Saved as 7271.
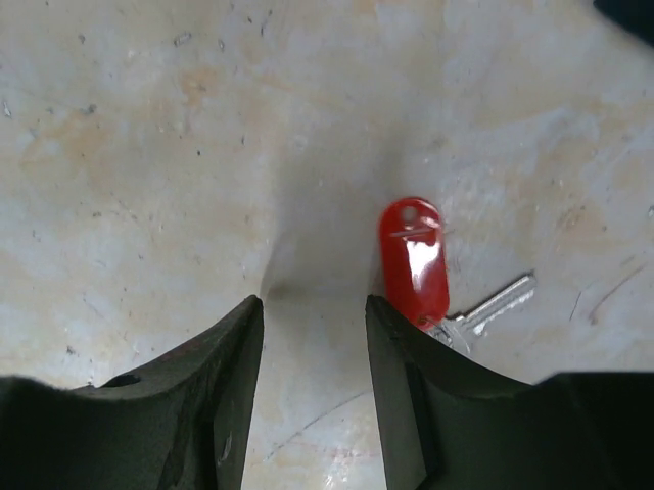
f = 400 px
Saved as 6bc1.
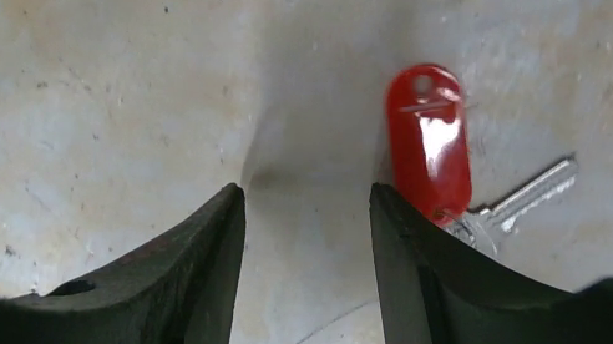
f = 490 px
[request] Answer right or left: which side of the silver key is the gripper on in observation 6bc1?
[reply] left
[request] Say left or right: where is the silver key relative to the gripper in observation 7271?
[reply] right
